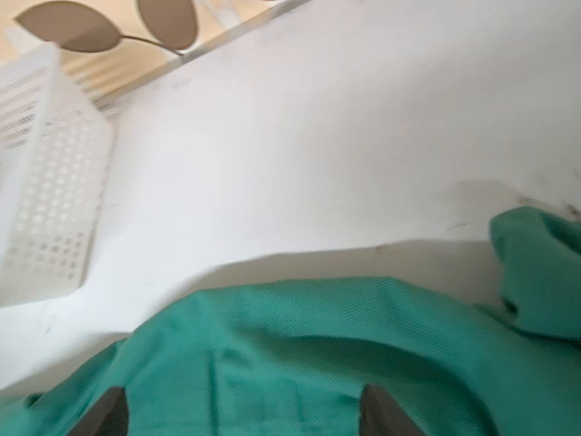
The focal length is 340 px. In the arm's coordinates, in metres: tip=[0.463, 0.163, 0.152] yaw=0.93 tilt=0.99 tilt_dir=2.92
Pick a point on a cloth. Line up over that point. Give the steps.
Cloth: pixel (377, 337)
Going straight down, the gripper lands at: (349, 387)
Gap right in the picture ≈ 0.018 m
Gap up in the picture ≈ 0.023 m
Picture right, in the arm's axes = (cos(yaw), sin(yaw)) = (cos(0.93), sin(0.93)) = (0.598, 0.802)
Picture up, in the arm's axes = (-sin(yaw), cos(yaw)) = (-0.802, 0.598)
Move = gap right * picture right + gap up * picture up = 0.018 * (0.598, 0.802) + 0.023 * (-0.802, 0.598) = (-0.008, 0.028) m
Goal = tip + move = (0.463, 0.163) + (-0.008, 0.028) = (0.455, 0.191) m
Length of the move = sqrt((-0.008)^2 + 0.028^2) = 0.029 m
Lined up to begin with (within 0.02 m)? 0.029 >= 0.02, so no
